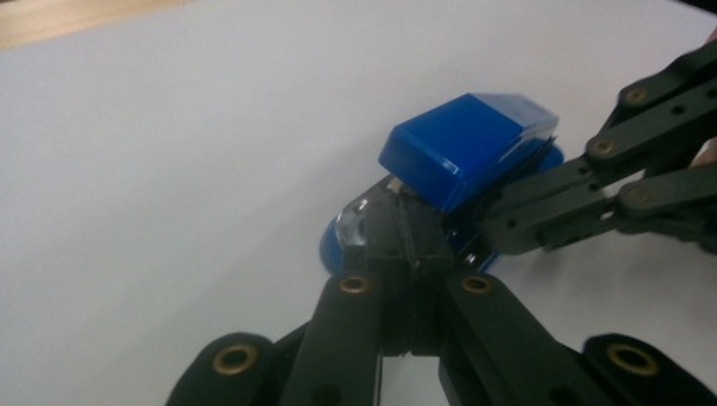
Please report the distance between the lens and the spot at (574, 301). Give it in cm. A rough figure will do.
roughly 15 cm
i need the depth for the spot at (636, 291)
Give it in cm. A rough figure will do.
roughly 16 cm
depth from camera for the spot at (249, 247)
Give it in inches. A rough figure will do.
roughly 6 in
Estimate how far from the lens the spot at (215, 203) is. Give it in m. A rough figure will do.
roughly 0.16 m
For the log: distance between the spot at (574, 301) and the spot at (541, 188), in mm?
roughly 61 mm
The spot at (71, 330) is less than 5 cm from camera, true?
no
